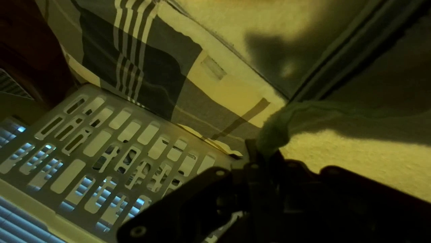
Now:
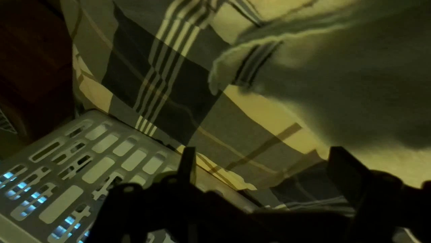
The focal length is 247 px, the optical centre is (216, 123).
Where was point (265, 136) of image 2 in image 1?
[233, 116]
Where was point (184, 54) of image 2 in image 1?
[144, 41]
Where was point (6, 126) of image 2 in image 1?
[22, 93]
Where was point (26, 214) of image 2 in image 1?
[39, 188]
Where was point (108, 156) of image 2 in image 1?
[105, 129]
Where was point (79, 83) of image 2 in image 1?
[68, 61]
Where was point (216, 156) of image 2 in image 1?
[199, 129]
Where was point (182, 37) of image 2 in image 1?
[138, 25]
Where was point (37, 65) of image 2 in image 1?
[39, 30]
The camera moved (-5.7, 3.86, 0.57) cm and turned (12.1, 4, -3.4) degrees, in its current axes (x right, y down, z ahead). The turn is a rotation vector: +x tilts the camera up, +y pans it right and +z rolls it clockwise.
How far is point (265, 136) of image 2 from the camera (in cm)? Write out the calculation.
Match in image 1: (233, 116)
Lens distortion: small
With the camera's turn undone = (233, 116) rotated by (-12.1, -4, 3.4) degrees = (215, 169)
Disparity in x = 215 − 265 = -50 px
Pixels from centre = 215 − 216 = -1 px
Depth = (focal length × move right − pixels from centre × move ahead) / disparity = (247 × (-5.7) − (-1) × 0.57) / (-50) = (-1407.9 − (-0.57)) / (-50) = -1407.33 / (-50) = 28.1 cm
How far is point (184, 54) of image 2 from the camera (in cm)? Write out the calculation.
Match in image 1: (144, 41)
Lens distortion: small
With the camera's turn undone = (144, 41) rotated by (-12.1, -4, 3.4) degrees = (132, 90)
Disparity in x = 132 − 184 = -52 px
Pixels from centre = 132 − 216 = -84 px
Depth = (focal length × move right − pixels from centre × move ahead) / disparity = (247 × (-5.7) − (-84) × 0.57) / (-52) = (-1407.9 − (-47.88)) / (-52) = -1360.02 / (-52) = 26.2 cm
